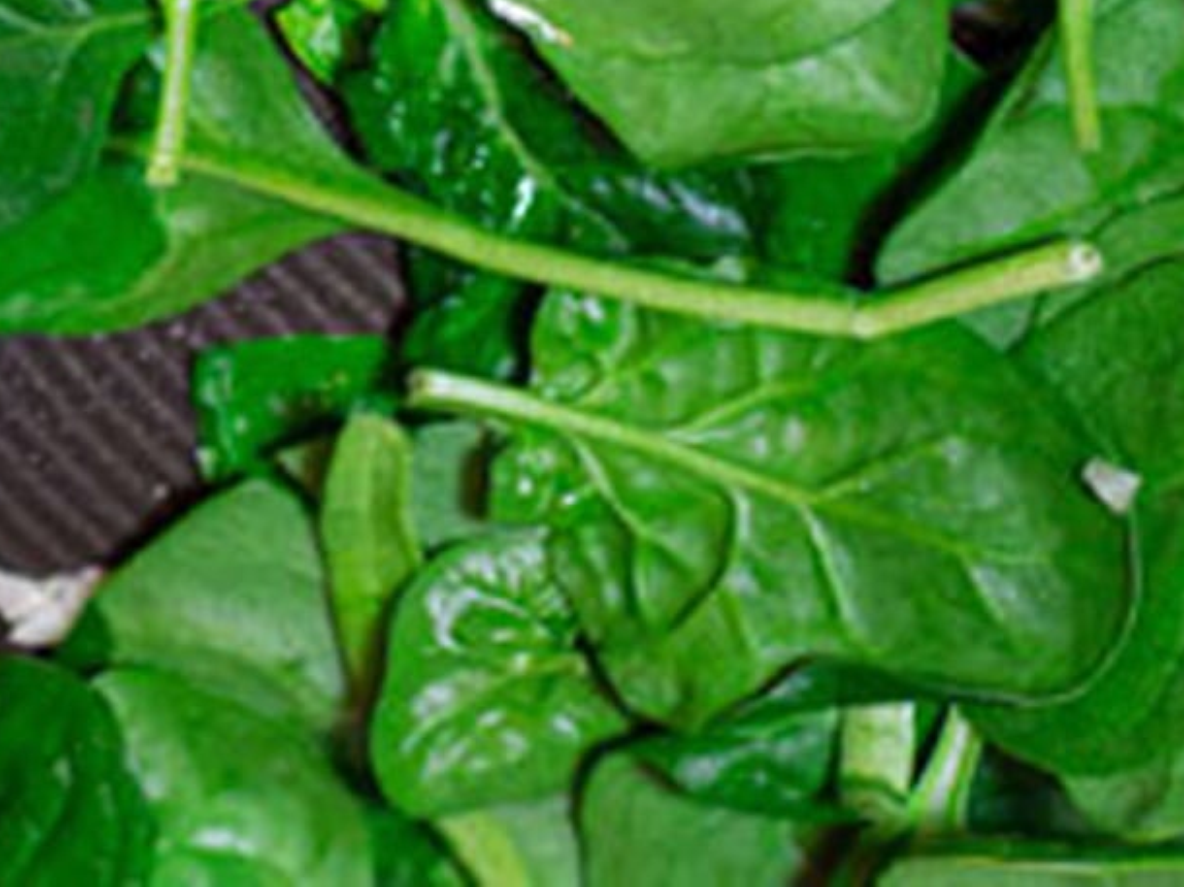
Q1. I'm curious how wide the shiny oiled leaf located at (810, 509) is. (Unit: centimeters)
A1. About 2.3 centimeters

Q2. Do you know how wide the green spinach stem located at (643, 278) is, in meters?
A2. About 0.003 meters

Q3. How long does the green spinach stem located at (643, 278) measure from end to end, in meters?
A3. About 0.058 meters

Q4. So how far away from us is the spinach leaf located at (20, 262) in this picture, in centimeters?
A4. About 37.0 centimeters

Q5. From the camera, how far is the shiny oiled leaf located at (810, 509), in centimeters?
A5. About 36.0 centimeters

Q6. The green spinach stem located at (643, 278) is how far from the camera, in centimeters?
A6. About 36.0 centimeters

